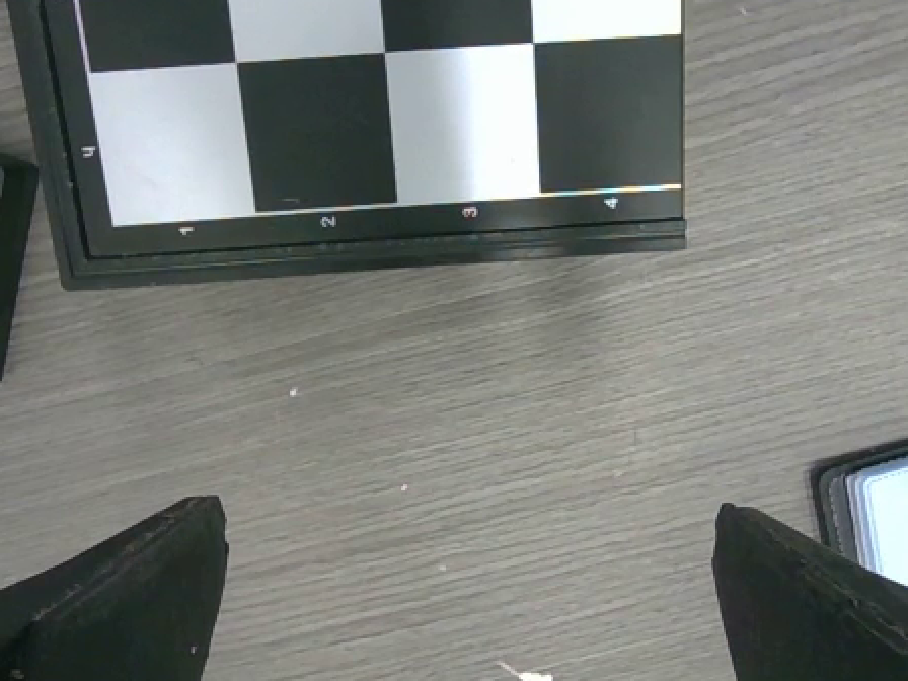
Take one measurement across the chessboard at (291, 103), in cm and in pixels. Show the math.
Real size: about 15.7 cm
Opposite edges: (31, 103), (682, 103)
Size in the image = 682 - 31 = 651 px
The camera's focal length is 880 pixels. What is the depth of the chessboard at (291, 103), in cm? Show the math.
Distance = focal length * real size / size in the image = 880 * 15.7 / 651 = 21.2 cm
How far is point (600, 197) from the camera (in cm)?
21.9
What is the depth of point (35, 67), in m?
0.206
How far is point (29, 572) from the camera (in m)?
0.285
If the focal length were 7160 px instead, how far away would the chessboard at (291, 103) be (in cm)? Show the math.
Distance = focal length * real size / size in the image = 7160 * 15.7 / 651 = 172.7 cm
